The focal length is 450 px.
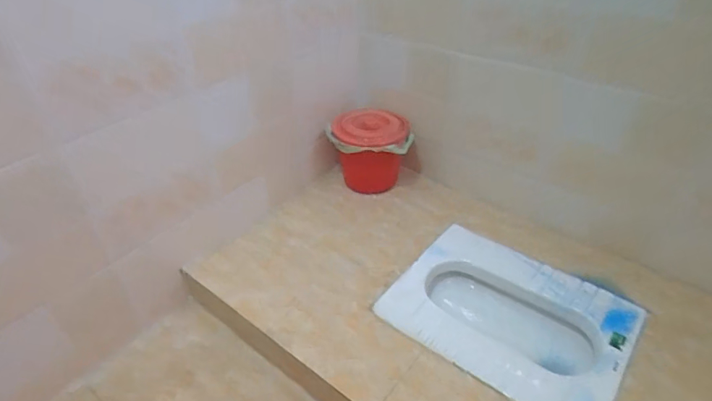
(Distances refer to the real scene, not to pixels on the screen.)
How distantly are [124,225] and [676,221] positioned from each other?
1.244m

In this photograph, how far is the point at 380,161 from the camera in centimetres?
136.3

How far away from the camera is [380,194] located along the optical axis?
4.439 ft

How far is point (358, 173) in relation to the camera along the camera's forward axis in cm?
138.0

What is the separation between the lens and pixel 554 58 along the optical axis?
1.062 metres

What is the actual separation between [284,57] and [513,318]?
3.145 feet

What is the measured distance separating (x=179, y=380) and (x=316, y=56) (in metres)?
0.942

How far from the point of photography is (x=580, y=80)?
1067 mm

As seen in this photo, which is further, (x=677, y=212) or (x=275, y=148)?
(x=275, y=148)

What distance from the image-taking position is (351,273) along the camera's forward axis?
3.619 feet

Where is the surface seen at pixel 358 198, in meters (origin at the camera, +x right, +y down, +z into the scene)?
(0.007, -0.005, 1.339)

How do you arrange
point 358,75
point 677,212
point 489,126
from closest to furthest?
1. point 677,212
2. point 489,126
3. point 358,75

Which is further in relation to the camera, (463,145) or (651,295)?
(463,145)

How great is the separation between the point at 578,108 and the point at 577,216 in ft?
0.897

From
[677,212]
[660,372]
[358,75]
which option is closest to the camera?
[660,372]

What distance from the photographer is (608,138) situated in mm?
1104

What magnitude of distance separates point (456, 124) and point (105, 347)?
104.7 centimetres

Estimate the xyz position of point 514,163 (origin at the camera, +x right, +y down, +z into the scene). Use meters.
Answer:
(0.437, -0.101, 1.254)

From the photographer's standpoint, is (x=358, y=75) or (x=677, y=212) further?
(x=358, y=75)

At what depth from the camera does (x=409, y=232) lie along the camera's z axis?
3.947 feet

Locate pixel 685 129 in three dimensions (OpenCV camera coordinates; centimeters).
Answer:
(73.1, -15.8, 100.6)

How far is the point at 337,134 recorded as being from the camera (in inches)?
49.13

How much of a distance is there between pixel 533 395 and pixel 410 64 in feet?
2.944
